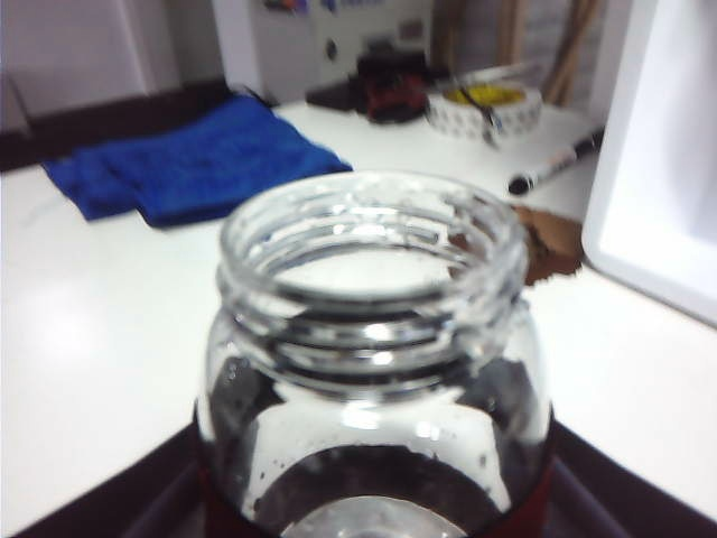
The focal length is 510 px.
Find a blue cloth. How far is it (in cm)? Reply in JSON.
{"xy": [191, 174], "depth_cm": 37.3}
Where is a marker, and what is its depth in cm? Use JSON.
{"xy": [527, 182], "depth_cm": 40.8}
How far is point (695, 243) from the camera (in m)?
0.305
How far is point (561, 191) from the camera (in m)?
0.418
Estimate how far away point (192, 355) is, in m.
0.269
